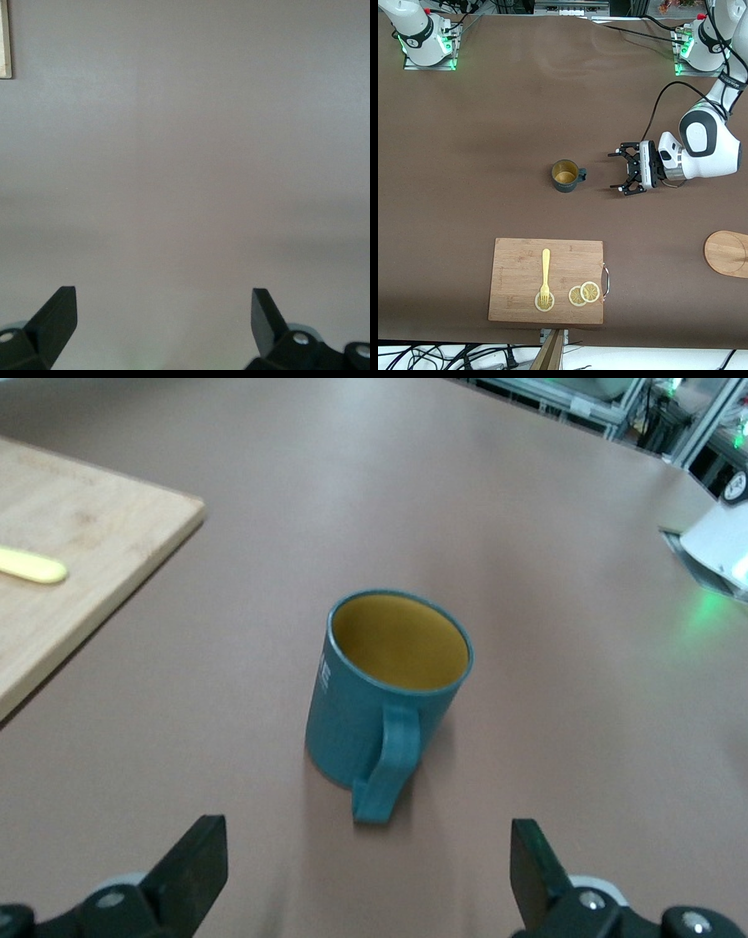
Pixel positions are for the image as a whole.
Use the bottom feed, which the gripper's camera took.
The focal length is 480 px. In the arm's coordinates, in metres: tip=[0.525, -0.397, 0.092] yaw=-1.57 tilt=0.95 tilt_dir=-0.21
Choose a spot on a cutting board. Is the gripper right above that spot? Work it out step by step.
Cutting board: at (88, 553)
Going straight down, the gripper lands at: (325, 925)
Gap right in the picture ≈ -0.202 m
Gap up in the picture ≈ 0.226 m
Picture right, in the arm's axes = (cos(yaw), sin(yaw)) = (cos(-1.57), sin(-1.57)) = (0.001, -1.000)
Picture up, in the arm's axes = (-sin(yaw), cos(yaw)) = (1.000, 0.001)
Move = gap right × picture right + gap up × picture up = -0.202 × (0.001, -1.000) + 0.226 × (1.000, 0.001) = (0.226, 0.202) m
New position = tip + move = (0.525, -0.397) + (0.226, 0.202) = (0.751, -0.195) m
Distance to move = √(0.226² + 0.202²) = 0.303 m
Lined up (within 0.02 m)? 0.303 ≥ 0.02, so no
